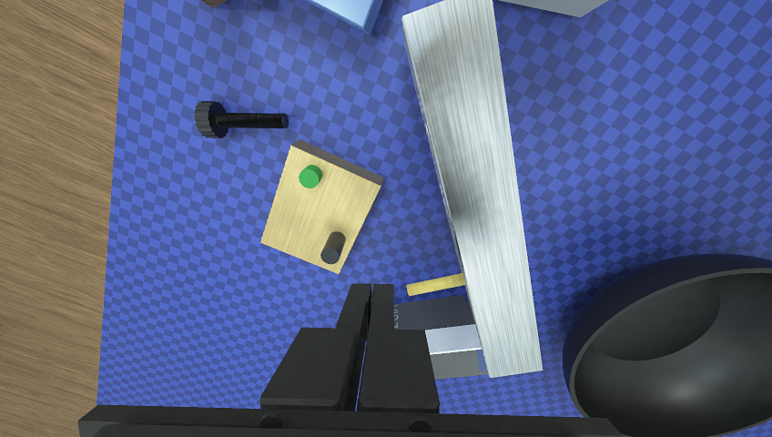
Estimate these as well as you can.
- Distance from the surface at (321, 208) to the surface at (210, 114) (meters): 0.094
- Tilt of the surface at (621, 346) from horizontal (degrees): 0
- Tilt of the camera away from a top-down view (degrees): 26
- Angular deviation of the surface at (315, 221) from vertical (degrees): 90
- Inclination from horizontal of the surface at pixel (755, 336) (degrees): 45
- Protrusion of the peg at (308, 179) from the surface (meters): 0.010
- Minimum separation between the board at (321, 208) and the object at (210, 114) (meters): 0.010
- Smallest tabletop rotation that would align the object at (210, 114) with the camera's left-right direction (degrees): 0
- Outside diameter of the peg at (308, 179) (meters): 0.013
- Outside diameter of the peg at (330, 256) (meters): 0.013
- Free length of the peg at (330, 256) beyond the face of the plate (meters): 0.024
